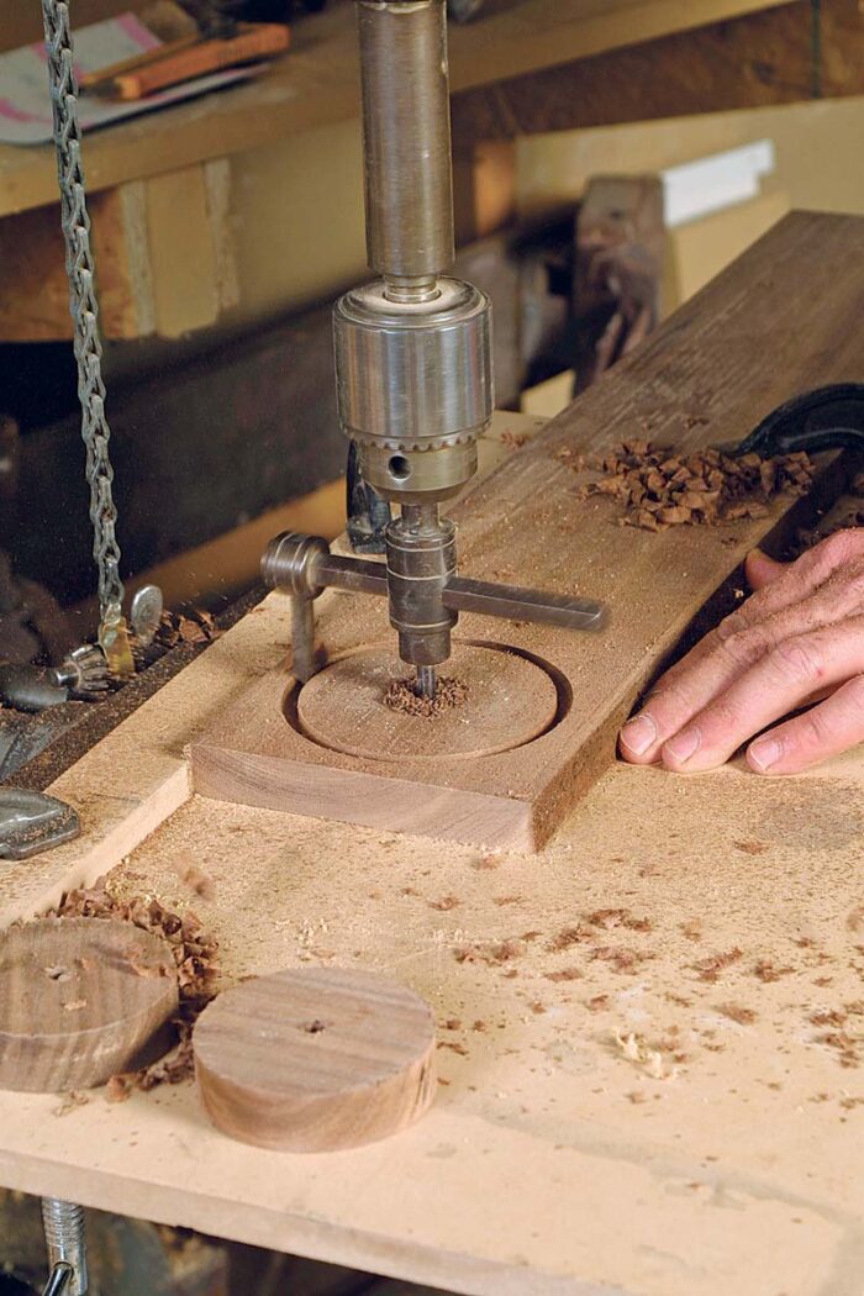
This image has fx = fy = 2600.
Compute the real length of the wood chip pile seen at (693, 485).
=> approximately 99 mm
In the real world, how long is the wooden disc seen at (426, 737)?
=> approximately 94 mm
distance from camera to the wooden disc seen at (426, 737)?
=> approximately 930 mm
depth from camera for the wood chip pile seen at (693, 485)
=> approximately 1091 mm
